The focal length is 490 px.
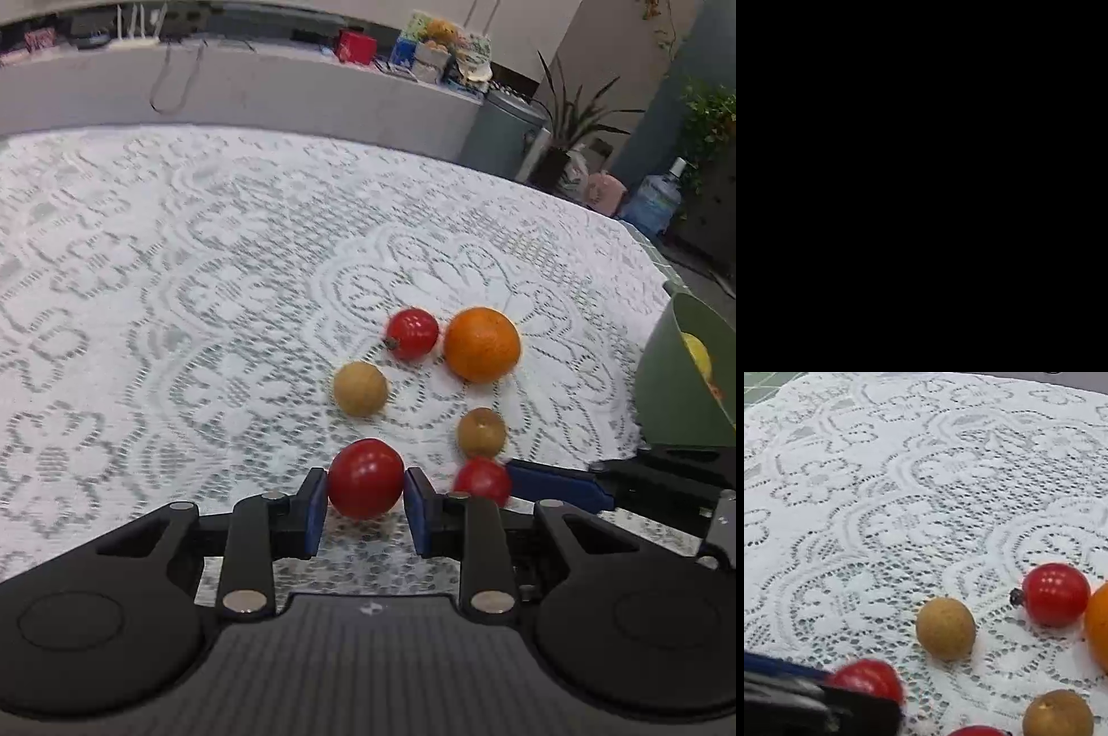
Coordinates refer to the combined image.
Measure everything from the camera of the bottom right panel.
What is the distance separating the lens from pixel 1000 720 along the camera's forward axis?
193 mm

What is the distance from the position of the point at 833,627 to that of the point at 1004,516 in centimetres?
12.8

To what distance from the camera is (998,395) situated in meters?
0.470

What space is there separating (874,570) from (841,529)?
0.046 m

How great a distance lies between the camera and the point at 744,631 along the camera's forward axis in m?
0.247

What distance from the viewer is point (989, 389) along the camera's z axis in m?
0.487

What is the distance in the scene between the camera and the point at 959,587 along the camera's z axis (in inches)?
10.07

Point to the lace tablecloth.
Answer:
[849, 515]

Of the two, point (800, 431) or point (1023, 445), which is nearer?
point (1023, 445)

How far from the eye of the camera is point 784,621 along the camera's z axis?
0.250 m

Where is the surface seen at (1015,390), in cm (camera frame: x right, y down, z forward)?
(8.6, -16.8, 47.9)

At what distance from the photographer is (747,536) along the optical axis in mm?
315

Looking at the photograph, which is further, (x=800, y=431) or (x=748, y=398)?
(x=748, y=398)

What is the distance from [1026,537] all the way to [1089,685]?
0.109 metres

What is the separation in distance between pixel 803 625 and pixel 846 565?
1.88 inches

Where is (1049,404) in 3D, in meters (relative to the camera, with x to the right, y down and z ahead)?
(0.113, -0.146, 0.447)

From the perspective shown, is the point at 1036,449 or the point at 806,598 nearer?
the point at 806,598

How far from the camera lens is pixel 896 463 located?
37.0 cm
